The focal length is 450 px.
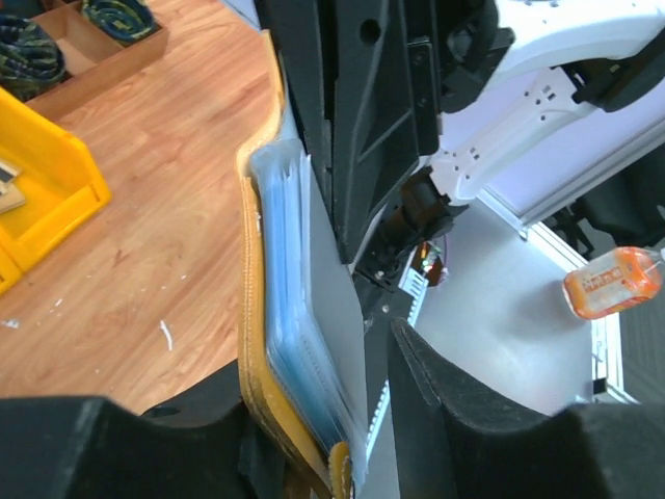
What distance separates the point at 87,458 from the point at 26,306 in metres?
0.476

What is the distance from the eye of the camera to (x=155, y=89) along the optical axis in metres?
0.627

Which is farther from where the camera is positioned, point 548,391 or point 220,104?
point 548,391

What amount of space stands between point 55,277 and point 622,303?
0.888 meters

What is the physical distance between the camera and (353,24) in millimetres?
161

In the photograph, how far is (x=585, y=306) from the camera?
850 mm

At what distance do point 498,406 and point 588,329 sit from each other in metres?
0.986

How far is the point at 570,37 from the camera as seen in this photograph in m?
0.344

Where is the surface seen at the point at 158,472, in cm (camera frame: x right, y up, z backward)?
(-1.8, -2.4, -4.7)

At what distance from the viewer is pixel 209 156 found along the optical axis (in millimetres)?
617

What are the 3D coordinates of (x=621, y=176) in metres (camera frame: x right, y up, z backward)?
(1.590, 0.402, -2.419)

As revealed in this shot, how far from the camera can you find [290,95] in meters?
0.165

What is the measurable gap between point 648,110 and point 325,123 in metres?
0.786

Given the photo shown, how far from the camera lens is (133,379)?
1.442ft

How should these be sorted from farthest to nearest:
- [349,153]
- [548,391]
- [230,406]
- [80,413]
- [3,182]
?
1. [548,391]
2. [3,182]
3. [349,153]
4. [230,406]
5. [80,413]

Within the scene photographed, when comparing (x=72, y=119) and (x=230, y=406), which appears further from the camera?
(x=72, y=119)

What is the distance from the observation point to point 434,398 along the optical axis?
7.1 cm

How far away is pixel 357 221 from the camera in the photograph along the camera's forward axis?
0.165 metres

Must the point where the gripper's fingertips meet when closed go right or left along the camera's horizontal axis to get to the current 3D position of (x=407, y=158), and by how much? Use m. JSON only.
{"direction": "right", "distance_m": 0.032}

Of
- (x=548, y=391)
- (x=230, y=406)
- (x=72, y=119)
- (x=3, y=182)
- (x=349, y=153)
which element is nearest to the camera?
(x=230, y=406)

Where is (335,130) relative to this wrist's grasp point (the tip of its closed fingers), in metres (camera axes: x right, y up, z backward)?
(-0.001, 0.062, -0.011)

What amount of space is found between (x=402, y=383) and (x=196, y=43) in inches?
29.52

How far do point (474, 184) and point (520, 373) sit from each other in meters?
0.344

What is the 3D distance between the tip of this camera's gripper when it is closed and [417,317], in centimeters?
53.6

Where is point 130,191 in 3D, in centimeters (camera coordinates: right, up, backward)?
(-23.9, 6.8, -53.4)

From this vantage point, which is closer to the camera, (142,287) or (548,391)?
(142,287)

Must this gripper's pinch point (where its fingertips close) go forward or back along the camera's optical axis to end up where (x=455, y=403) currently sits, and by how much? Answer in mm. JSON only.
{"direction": "back", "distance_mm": 81}
